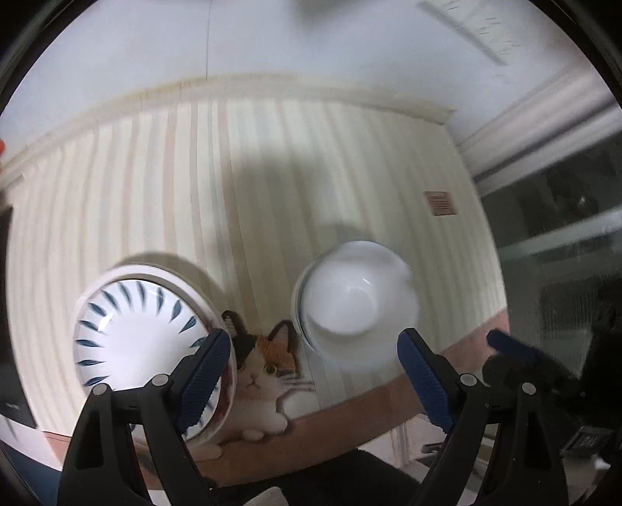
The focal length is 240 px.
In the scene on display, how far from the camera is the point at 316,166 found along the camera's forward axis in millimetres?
325

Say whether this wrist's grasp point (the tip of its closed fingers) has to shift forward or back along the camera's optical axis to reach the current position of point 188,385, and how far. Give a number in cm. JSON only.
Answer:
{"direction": "back", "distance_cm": 6.1}

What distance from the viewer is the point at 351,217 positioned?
325mm

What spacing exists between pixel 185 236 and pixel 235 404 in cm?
20.4

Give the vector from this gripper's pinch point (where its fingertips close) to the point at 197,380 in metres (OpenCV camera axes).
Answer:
(-0.044, 0.009, -0.055)

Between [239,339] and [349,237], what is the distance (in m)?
0.191

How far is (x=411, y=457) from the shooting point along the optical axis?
0.933 m

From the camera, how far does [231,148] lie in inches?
11.41

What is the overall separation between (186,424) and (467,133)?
71.3cm

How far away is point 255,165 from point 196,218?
10.6 cm

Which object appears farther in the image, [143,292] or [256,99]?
[256,99]

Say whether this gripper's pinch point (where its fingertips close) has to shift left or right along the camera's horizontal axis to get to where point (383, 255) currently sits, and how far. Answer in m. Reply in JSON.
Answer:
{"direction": "right", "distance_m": 0.071}

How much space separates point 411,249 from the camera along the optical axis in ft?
1.144

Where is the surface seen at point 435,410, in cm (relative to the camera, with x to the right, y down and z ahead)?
(4.5, 5.3, 6.7)

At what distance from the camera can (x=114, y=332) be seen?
195mm

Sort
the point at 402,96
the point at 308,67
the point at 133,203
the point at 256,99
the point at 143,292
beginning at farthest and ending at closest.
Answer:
the point at 402,96 > the point at 256,99 > the point at 308,67 > the point at 133,203 > the point at 143,292

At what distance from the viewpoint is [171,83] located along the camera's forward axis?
0.221m

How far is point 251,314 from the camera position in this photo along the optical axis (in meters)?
0.260

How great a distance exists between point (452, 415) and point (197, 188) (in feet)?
1.045

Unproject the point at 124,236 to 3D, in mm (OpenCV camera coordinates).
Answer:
(-232, -34, 225)

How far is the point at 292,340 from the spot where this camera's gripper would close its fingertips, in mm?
150

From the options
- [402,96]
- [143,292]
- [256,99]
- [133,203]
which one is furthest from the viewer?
[402,96]

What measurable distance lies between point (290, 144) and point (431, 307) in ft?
1.079

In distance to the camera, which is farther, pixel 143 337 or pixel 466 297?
pixel 466 297

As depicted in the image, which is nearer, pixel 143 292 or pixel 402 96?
pixel 143 292

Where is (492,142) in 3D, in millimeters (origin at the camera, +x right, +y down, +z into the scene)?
(423, -288, 389)

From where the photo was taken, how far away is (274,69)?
26.6cm
